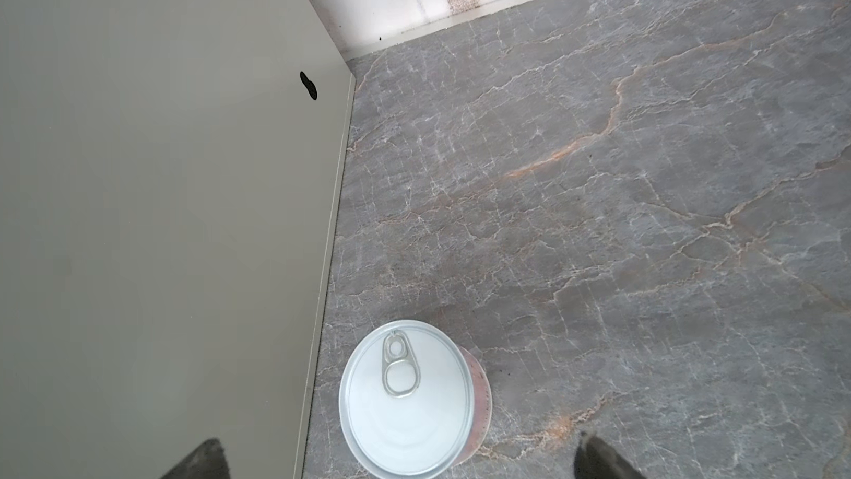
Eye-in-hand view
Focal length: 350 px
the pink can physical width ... 7.5 cm
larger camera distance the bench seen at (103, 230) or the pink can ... The pink can
